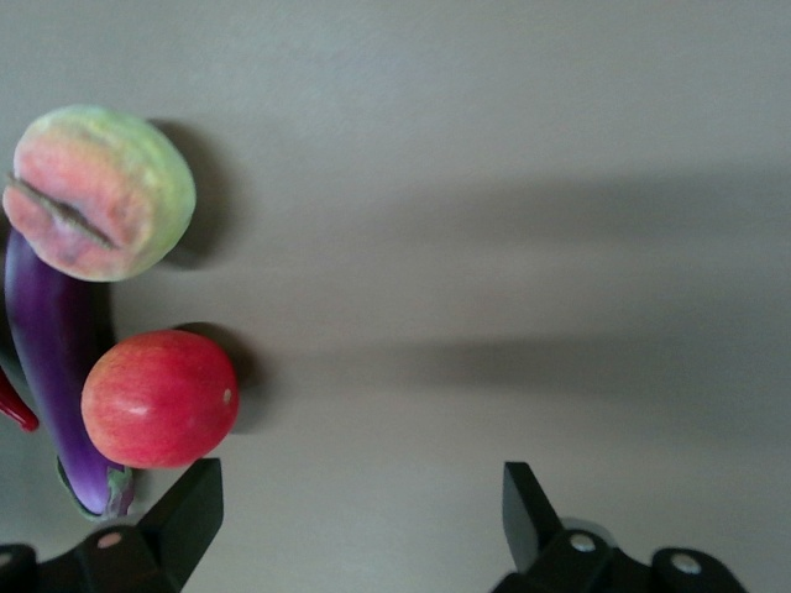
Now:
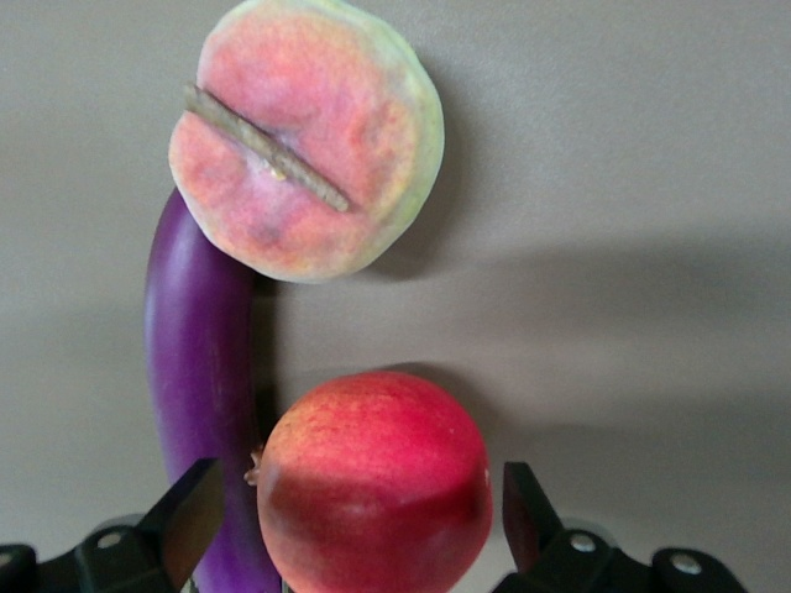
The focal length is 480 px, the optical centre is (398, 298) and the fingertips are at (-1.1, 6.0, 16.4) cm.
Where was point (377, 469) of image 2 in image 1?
[143, 389]
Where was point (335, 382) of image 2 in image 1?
[134, 337]
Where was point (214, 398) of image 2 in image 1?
[60, 344]
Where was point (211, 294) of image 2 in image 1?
[49, 283]
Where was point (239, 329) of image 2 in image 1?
[76, 299]
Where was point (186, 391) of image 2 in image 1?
[37, 340]
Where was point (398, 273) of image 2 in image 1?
[188, 265]
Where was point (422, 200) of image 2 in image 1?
[178, 233]
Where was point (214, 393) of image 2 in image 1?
[60, 341]
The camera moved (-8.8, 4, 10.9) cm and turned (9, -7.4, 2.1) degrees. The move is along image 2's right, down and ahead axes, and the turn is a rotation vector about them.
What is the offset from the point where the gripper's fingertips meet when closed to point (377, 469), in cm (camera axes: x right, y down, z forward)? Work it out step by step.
Match in image 1: (143, 389)
Lens distortion: small
Without the rotation = (143, 389) rotated by (-9, 7.4, -2.1) degrees = (214, 471)
Shift in x = 214 − 377 = -163 px
Pixels from centre = 214 − 398 = -184 px
Depth = (focal length × move right − pixels from centre × move ahead) / shift = (480 × (-8.8) − (-184) × 10.9) / (-163) = (-4224 − (-2005.6)) / (-163) = -2218.4 / (-163) = 13.6 cm
Right of the camera = (x − centre x) × depth / focal length = (377 − 398) × 13.6 / 480 = -0.6 cm
Down from the camera = (y − centre y) × depth / focal length = (469 − 298) × 13.6 / 480 = 4.8 cm
From the fingertips = (right, down, depth) − fingertips = (-0.6, 4.8, 13.6) − (-1.1, 6.0, 16.4) = (0.5, -1.2, -2.8) cm
Between the fingers? maybe
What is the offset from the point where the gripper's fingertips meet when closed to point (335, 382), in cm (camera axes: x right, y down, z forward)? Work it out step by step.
Match in image 1: (134, 337)
Lens distortion: small
Without the rotation = (134, 337) rotated by (-9, 7.4, -2.1) degrees = (207, 418)
Shift in x = 207 − 335 = -128 px
Pixels from centre = 207 − 398 = -191 px
Depth = (focal length × move right − pixels from centre × move ahead) / shift = (480 × (-8.8) − (-191) × 10.9) / (-128) = (-4224 − (-2081.9)) / (-128) = -2142.1 / (-128) = 16.7 cm
Right of the camera = (x − centre x) × depth / focal length = (335 − 398) × 16.7 / 480 = -2.2 cm
Down from the camera = (y − centre y) × depth / focal length = (382 − 298) × 16.7 / 480 = 2.9 cm
From the fingertips = (right, down, depth) − fingertips = (-2.2, 2.9, 16.7) − (-1.1, 6.0, 16.4) = (-1.1, -3.1, 0.3) cm
Between the fingers? no
